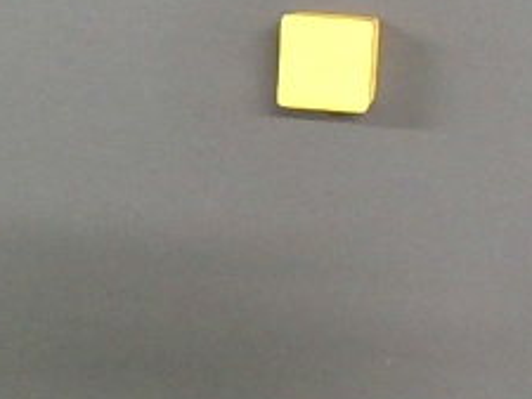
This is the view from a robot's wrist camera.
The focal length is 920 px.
<question>The small yellow block located at column 327, row 67 — how wide is it in reality?
A) 27 mm B) 52 mm</question>
<answer>B</answer>
<question>Range to the small yellow block located at column 327, row 67?
A) 740 mm B) 492 mm</question>
<answer>B</answer>
